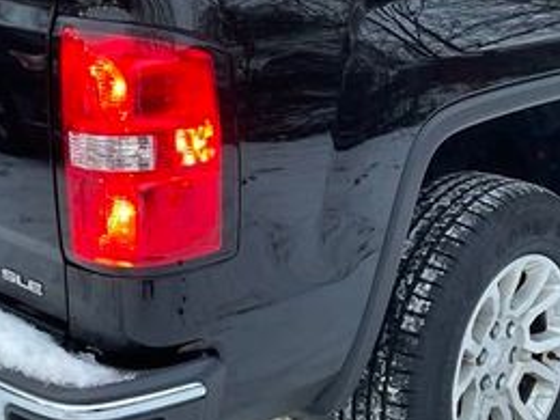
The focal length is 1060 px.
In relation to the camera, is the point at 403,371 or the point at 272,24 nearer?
the point at 272,24

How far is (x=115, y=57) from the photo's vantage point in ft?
5.90

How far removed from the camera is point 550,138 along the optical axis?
3061 millimetres

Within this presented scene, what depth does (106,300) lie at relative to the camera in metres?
1.92

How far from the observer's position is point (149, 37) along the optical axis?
181cm

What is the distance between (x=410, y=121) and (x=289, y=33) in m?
0.40

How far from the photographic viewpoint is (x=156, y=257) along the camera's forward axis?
6.20 feet

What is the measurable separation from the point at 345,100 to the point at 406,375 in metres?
0.67

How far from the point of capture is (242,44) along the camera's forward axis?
192cm

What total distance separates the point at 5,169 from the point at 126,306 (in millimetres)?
361

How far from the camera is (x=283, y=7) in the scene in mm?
1983

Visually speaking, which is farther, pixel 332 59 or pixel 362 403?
pixel 362 403

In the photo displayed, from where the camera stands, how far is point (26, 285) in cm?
206

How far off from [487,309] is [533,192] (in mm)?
309

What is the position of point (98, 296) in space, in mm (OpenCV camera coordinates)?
(-323, 151, 1925)

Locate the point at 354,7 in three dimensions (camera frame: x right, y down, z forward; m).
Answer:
(0.15, -0.41, 2.11)

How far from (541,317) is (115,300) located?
52.7 inches

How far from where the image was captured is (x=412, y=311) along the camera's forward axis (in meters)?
2.39

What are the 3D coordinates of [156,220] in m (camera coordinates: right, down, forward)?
(-0.22, 0.02, 1.87)

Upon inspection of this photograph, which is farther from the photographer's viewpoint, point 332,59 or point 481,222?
point 481,222

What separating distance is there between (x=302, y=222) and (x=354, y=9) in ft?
1.44
